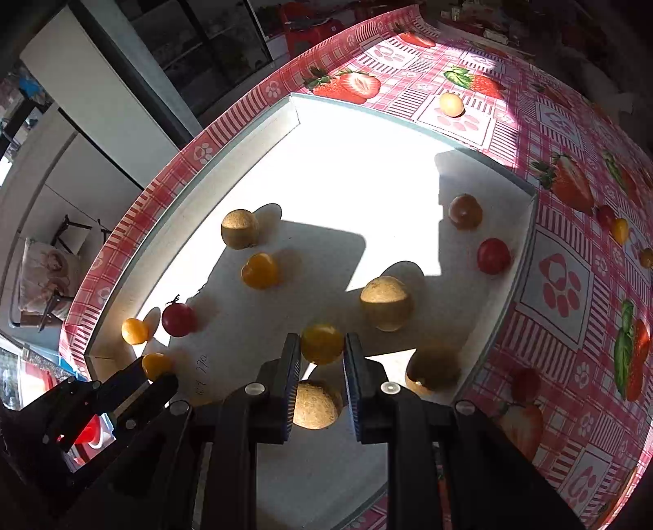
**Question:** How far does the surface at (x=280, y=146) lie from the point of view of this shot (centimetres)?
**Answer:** 19.6 cm.

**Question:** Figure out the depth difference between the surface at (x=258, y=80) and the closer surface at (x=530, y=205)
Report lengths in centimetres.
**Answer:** 122.6 cm.

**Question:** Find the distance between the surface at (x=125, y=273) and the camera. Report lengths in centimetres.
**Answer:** 14.6 cm.

